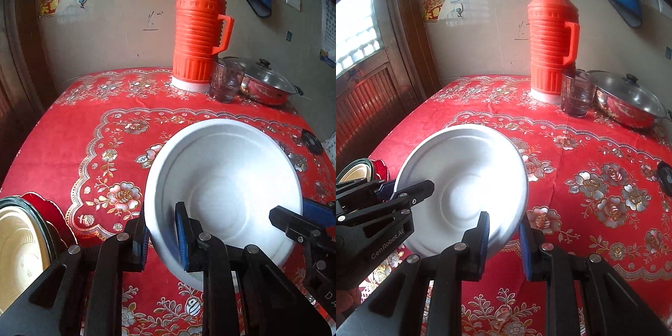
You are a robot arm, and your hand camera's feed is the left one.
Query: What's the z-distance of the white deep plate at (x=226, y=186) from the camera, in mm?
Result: Looks like 148 mm.
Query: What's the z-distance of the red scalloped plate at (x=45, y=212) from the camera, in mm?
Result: Looks like 139 mm.
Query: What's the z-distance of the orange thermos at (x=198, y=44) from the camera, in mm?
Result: Looks like 293 mm.
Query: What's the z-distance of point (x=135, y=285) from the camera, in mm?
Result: Looks like 147 mm.
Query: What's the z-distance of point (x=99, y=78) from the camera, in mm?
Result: Looks like 468 mm.
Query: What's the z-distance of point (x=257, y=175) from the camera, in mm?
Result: Looks like 140 mm.
